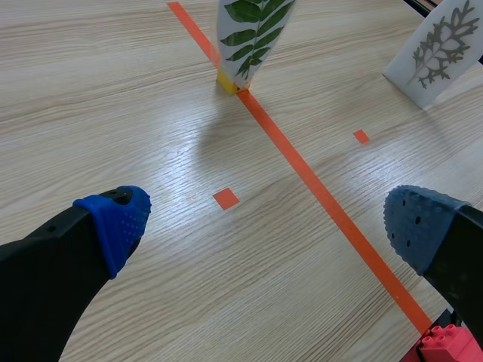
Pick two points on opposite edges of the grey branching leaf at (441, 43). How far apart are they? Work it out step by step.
True span ≈ 5.7 cm
Endpoints: (427, 34), (463, 58)
Span in pixels = √((463 - 427)² + (58 - 34)²) = 43 px
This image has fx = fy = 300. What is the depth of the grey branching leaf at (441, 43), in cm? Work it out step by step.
Distance from the camera = focal length · true span / span in pixels = 300 · 5.7 / 43 = 39.8 cm
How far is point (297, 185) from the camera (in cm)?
33.0
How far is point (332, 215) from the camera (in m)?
0.32
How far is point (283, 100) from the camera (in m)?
0.39
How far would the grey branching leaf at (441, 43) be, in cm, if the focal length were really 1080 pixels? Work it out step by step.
Distance from the camera = focal length · true span / span in pixels = 1080 · 5.7 / 43 = 143.2 cm
